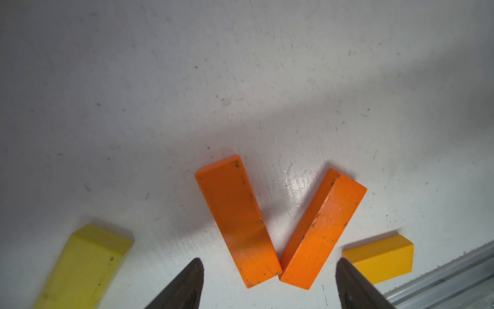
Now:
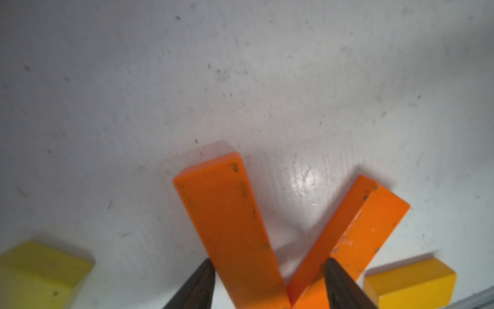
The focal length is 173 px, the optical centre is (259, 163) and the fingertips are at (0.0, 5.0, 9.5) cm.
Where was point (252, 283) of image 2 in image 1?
[250, 250]
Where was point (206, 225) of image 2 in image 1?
[217, 205]
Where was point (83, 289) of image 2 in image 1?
[126, 261]
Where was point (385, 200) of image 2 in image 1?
[347, 185]
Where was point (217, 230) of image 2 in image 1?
[225, 209]
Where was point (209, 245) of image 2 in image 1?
[219, 220]
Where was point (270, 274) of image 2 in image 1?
[264, 242]
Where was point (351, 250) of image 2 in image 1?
[326, 225]
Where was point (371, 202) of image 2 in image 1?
[337, 187]
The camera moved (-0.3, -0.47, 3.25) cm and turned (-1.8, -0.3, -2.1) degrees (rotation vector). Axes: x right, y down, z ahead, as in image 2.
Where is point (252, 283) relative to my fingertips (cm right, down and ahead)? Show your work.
Match in image 1: (250, 250)
Lens distortion: small
With the camera's turn undone = (250, 250) rotated by (1.8, 0.3, 2.1) degrees = (248, 243)
Disparity in y = 243 − 283 = -40 px
Pixels from centre = 243 − 163 = 80 px
Depth = (focal length × move down − pixels from centre × move ahead) ÷ disparity = (173 × (-0.47) − 80 × 3.25) ÷ (-40) = (-81.31 − 260) ÷ (-40) = -341.31 ÷ (-40) = 8.5 cm
Right of the camera ≈ -0.4 cm
Down from the camera ≈ 5.5 cm
From the fingertips = (right, down, depth) − fingertips = (-0.4, 5.5, 8.5) − (0.0, 5.0, 9.5) = (-0.4, 0.5, -1.0) cm
Between the fingers? yes
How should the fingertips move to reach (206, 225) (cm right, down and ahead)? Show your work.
Match in image 1: (217, 205)
Lens distortion: small
With the camera's turn undone = (217, 205) rotated by (1.8, 0.3, 2.1) degrees = (217, 198)
Disparity in y = 198 − 225 = -27 px
Pixels from centre = 198 − 163 = 35 px
Depth = (focal length × move down − pixels from centre × move ahead) ÷ disparity = (173 × (-0.47) − 35 × 3.25) ÷ (-27) = (-81.31 − 113.75) ÷ (-27) = -195.06 ÷ (-27) = 7.2 cm
Right of the camera ≈ -2.2 cm
Down from the camera ≈ 2.4 cm
From the fingertips = (right, down, depth) − fingertips = (-2.2, 2.4, 7.2) − (0.0, 5.0, 9.5) = (-2.2, -2.6, -2.3) cm
Between the fingers? no
